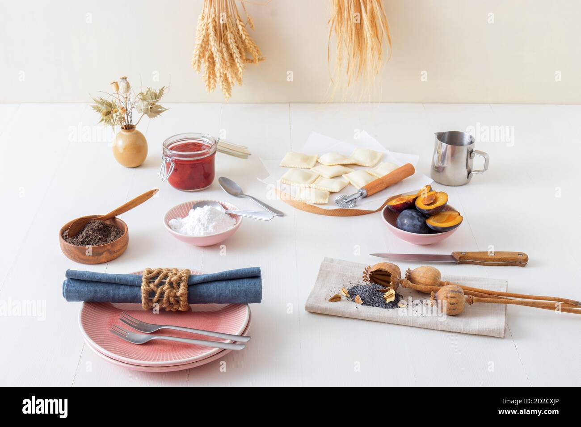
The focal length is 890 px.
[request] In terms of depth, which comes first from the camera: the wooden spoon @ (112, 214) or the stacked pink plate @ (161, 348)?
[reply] the stacked pink plate
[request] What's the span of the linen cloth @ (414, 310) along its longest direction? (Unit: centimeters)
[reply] about 24.3 cm
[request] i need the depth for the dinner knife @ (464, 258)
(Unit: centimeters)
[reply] about 122.4 cm
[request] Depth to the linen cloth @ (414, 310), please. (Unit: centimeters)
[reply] about 111.2 cm
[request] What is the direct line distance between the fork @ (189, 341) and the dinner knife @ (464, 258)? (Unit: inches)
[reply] about 16.5 in
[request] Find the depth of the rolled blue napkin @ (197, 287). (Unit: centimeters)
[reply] about 107.6 cm
